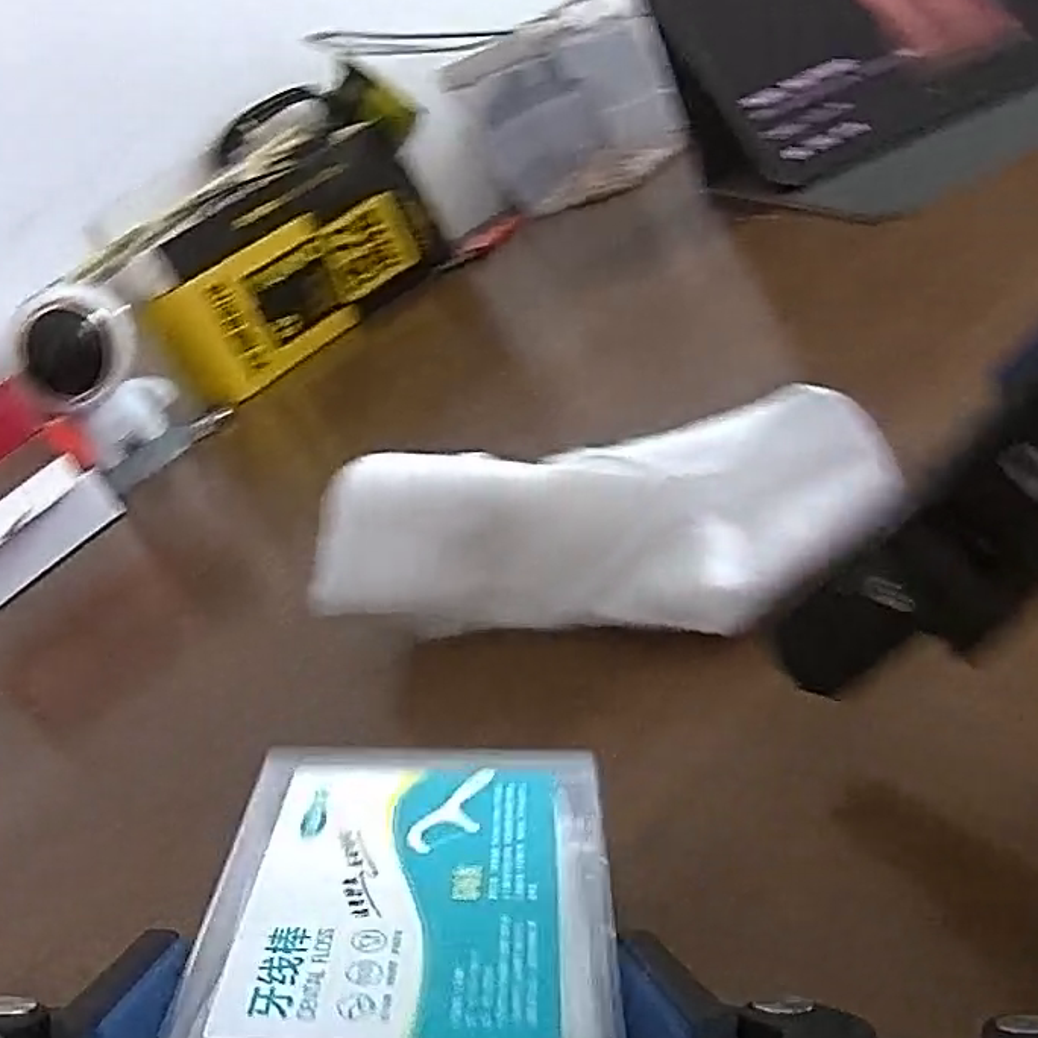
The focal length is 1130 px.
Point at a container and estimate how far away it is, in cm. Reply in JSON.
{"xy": [396, 1015], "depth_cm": 12.1}
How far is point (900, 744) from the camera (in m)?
0.18
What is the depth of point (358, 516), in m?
0.27
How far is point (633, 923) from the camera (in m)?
0.18
